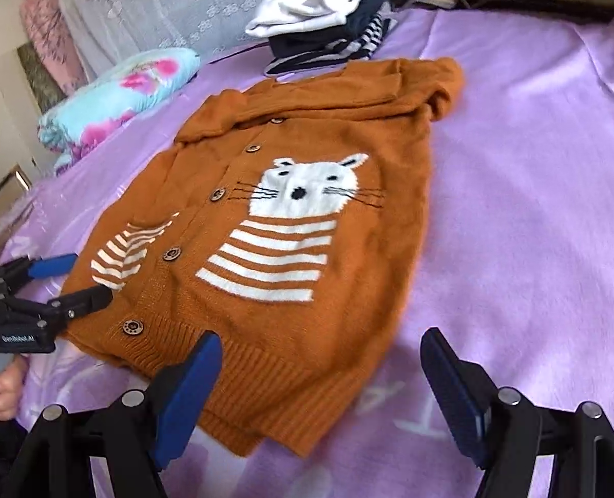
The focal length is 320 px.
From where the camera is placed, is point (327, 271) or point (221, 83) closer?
point (327, 271)

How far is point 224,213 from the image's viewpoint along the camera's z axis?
0.211 metres

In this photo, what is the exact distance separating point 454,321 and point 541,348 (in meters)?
0.040

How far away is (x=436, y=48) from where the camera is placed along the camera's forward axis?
37.2cm

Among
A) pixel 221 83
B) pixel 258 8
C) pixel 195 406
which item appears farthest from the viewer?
pixel 221 83

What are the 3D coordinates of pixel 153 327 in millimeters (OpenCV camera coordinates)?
(-85, 43, 156)

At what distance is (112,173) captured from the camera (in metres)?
0.386

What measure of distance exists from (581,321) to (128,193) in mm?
386

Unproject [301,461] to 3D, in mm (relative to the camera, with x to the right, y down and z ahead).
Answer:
(-3, 80, 99)

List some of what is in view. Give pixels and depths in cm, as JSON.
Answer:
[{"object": "cardigan", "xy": [287, 224], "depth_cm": 18.8}]

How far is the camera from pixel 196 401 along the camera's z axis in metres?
0.085

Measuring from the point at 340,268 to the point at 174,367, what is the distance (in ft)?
0.297

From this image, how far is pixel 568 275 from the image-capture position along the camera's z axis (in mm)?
107

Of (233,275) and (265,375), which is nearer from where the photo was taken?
(265,375)

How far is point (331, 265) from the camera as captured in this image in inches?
6.04

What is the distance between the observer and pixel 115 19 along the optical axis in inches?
29.06

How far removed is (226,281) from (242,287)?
0.011 meters

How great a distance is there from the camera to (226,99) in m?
0.390
